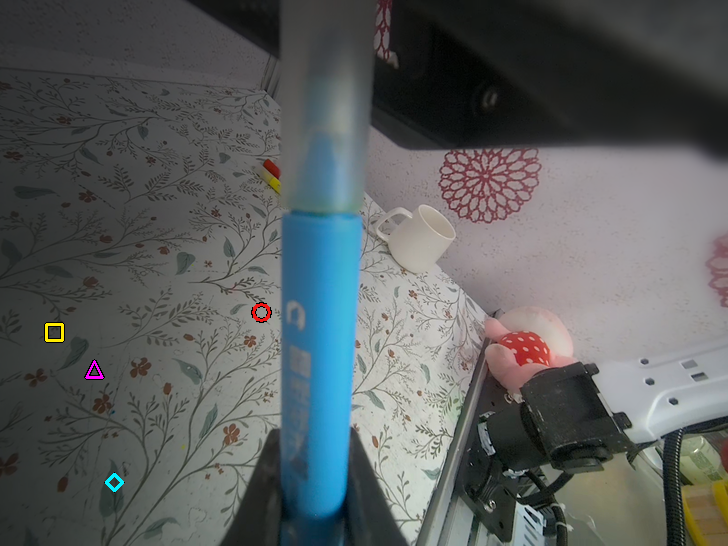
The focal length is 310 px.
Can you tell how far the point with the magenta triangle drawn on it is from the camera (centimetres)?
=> 21.8 centimetres
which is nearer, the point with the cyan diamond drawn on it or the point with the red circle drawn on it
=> the point with the cyan diamond drawn on it
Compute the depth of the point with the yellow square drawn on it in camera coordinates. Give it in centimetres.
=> 21.5 centimetres
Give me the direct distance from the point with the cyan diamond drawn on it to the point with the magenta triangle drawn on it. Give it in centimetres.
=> 8.3 centimetres
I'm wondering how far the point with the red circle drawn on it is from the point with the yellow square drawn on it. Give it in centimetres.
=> 18.6 centimetres
